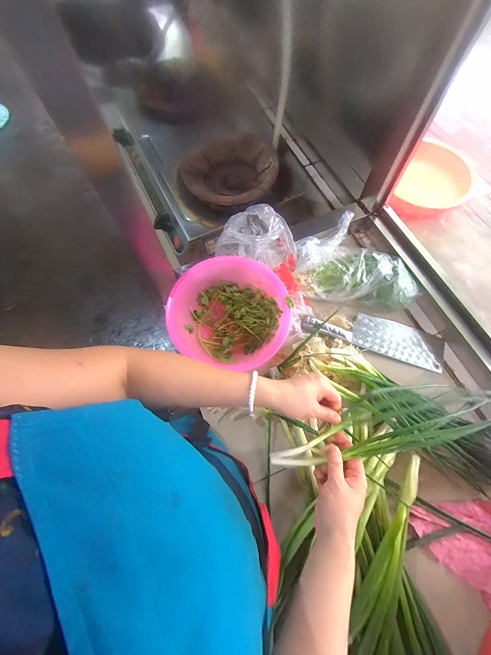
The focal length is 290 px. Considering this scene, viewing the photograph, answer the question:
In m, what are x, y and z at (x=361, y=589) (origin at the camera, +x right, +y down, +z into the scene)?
(0.171, 0.384, 0.422)

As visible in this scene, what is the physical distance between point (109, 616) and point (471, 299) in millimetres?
2190

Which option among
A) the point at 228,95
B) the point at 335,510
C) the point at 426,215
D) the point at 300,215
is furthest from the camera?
the point at 426,215

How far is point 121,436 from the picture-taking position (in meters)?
0.228

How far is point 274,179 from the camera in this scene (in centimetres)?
69.9

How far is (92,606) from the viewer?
14.9cm

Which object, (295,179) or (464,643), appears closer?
(464,643)

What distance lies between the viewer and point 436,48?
0.419 m

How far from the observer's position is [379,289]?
61.7 cm

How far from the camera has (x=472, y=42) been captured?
400mm

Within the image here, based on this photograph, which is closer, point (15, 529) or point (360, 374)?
point (15, 529)

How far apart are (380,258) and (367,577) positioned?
582mm

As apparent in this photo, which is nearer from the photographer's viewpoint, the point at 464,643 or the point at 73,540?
the point at 73,540

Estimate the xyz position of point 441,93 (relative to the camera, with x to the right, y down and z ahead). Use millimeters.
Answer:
(312, -371, 457)

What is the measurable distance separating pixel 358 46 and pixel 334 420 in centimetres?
90.3

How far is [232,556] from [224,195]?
69.5cm

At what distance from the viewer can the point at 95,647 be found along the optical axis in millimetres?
140

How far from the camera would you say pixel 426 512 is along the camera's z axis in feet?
1.614

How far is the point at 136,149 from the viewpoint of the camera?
93.8cm

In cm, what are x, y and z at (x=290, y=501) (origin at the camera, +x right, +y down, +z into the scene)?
(8.0, 31.3, 51.6)

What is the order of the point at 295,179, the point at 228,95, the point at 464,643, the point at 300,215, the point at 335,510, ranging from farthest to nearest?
the point at 228,95 → the point at 300,215 → the point at 295,179 → the point at 464,643 → the point at 335,510

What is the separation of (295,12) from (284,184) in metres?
0.360
